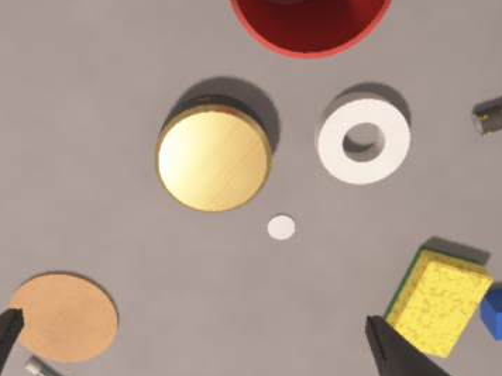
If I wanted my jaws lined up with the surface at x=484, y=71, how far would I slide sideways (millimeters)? I need to move sideways to line up with the surface at x=484, y=71, and the move is 197 millimeters right.
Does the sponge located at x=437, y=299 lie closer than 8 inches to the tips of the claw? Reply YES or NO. NO
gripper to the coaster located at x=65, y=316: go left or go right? In the photo, the coaster located at x=65, y=316 is found to the left of the gripper.
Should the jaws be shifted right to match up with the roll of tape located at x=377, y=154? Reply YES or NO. YES
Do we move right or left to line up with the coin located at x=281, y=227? In the photo, the coin located at x=281, y=227 is found to the right of the gripper.
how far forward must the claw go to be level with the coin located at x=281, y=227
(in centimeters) In the pointing direction, the distance still to close between the jaws and the coin located at x=281, y=227 is 25.1 centimeters.
